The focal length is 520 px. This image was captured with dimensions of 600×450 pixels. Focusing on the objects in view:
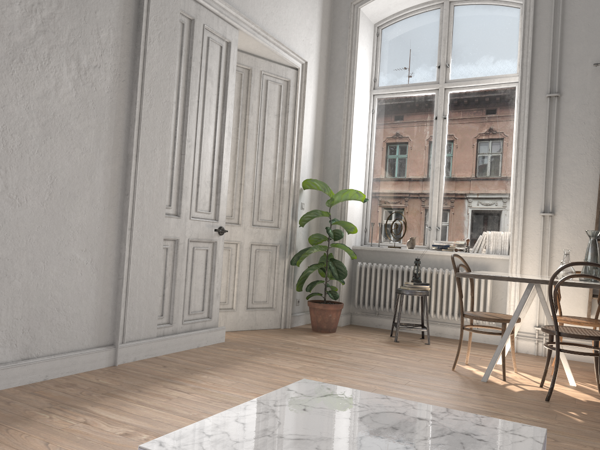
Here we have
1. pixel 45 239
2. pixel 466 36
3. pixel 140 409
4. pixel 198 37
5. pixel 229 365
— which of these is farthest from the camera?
pixel 466 36

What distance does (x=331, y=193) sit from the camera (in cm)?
565

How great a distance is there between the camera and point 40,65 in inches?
119

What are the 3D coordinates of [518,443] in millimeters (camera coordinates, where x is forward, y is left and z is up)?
(1450, -609, -597)

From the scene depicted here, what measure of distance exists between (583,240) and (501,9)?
2.78 m

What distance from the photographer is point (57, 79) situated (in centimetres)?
312

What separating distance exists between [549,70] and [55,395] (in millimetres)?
5046

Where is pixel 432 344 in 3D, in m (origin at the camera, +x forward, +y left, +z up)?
(5.22, -1.33, -1.15)

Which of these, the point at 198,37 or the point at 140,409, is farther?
the point at 198,37

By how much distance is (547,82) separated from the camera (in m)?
5.10

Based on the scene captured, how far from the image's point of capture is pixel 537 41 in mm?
5161

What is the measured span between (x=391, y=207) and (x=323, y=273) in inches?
48.9

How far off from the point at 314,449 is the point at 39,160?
2523 mm

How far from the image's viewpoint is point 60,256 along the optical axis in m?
3.19

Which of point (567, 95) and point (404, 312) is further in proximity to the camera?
point (404, 312)

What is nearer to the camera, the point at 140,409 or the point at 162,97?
the point at 140,409

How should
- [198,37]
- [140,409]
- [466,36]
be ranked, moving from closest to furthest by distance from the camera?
[140,409]
[198,37]
[466,36]

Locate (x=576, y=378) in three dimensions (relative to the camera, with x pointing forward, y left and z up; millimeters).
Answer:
(4083, -2176, -1173)

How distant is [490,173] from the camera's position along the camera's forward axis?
5793 mm

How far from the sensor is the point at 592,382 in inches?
157

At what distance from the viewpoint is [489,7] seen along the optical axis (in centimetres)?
590

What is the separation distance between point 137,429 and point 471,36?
18.0ft

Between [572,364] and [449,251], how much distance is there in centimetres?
162
